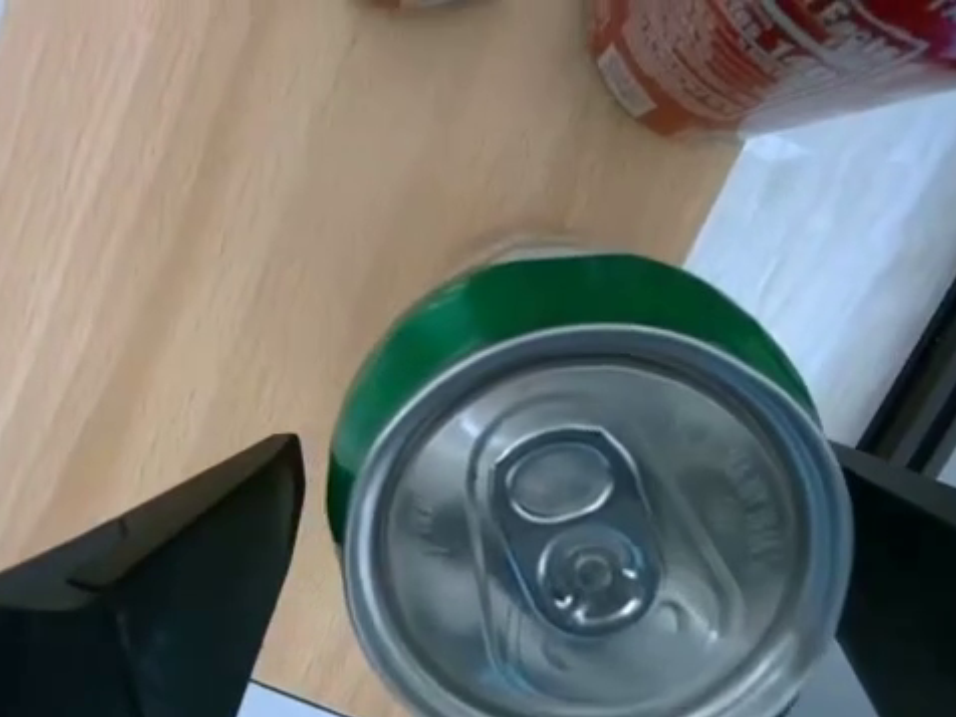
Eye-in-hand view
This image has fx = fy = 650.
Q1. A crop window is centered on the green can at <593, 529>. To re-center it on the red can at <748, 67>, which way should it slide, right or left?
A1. right

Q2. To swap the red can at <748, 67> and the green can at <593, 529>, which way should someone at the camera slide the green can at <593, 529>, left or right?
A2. right

